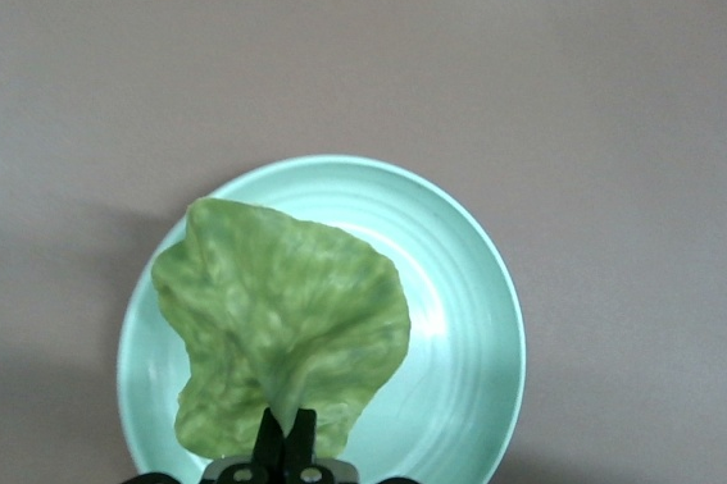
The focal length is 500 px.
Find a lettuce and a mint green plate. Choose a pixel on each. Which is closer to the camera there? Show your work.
Lettuce: at (286, 307), depth ≈ 15.1 cm
Mint green plate: at (437, 425), depth ≈ 26.3 cm
Compare the depths: 15.1 < 26.3
Answer: lettuce
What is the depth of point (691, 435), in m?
0.328
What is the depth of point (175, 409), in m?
0.227
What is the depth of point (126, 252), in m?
0.238
